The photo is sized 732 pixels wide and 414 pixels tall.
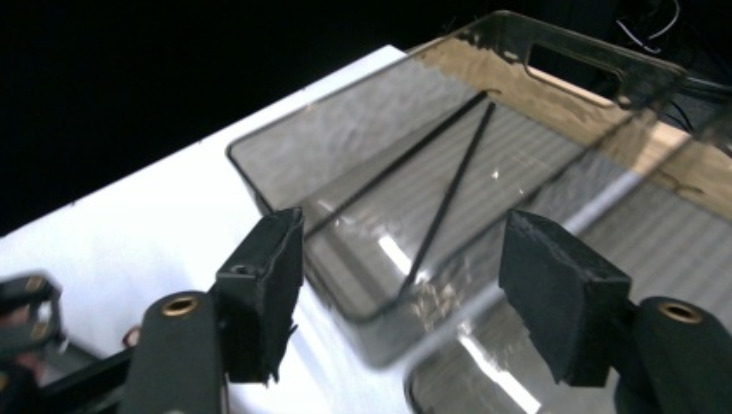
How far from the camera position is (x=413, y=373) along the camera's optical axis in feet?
0.464

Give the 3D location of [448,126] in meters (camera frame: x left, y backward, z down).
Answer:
(-0.076, -0.344, -0.074)

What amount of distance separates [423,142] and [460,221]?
92mm

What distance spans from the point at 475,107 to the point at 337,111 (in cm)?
14.6

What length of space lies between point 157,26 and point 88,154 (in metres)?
0.164

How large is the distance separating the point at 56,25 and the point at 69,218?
7.53 inches

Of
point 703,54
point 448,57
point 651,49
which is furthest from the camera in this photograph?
point 703,54

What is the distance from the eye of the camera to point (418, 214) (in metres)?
0.284

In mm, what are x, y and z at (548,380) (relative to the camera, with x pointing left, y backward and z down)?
(-97, -199, 93)

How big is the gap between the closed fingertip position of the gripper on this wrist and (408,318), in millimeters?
81

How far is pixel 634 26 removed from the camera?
117.6cm

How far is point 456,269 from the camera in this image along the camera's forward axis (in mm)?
179

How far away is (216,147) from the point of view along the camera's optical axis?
0.374 meters

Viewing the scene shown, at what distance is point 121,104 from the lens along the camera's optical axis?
42.1 centimetres

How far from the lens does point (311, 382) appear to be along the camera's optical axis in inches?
8.57

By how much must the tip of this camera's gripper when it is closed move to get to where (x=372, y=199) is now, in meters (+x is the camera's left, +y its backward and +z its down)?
(0.004, -0.188, -0.013)

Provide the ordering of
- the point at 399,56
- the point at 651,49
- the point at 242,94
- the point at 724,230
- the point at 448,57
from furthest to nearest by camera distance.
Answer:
the point at 651,49 > the point at 242,94 > the point at 399,56 > the point at 448,57 > the point at 724,230

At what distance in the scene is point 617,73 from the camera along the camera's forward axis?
268 millimetres

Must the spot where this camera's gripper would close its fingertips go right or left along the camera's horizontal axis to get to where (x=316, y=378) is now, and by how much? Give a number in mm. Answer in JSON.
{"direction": "left", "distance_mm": 37}

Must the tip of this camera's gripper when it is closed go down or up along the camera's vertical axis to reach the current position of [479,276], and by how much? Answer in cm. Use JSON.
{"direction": "down", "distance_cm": 3.2}

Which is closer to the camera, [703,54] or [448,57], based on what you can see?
[448,57]

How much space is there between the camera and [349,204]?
0.301 m

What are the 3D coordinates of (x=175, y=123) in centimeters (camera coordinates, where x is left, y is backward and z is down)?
(23.6, -46.3, -10.4)

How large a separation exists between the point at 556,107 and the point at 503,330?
0.758ft

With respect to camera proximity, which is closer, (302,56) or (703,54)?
(302,56)

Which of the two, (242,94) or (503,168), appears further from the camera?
(242,94)

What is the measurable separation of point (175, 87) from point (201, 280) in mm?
282
